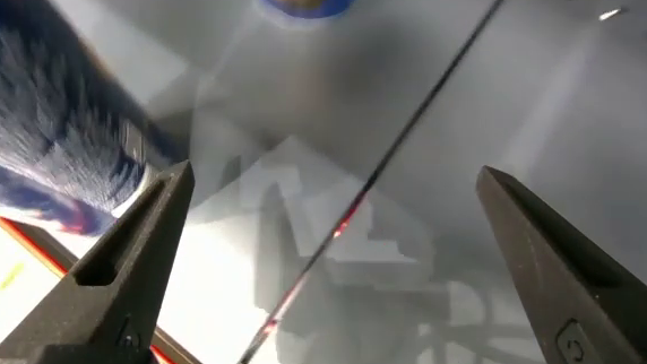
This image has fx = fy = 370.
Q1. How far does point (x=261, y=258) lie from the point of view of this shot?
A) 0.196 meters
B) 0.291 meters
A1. A) 0.196 meters

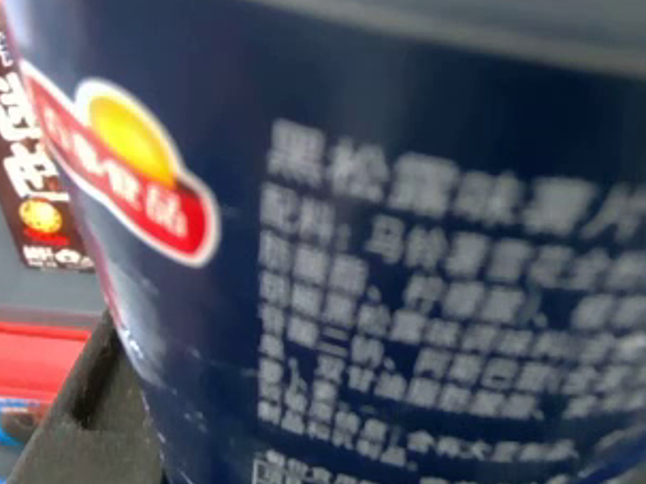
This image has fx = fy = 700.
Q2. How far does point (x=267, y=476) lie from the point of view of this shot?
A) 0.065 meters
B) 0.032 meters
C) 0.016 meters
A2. A) 0.065 meters

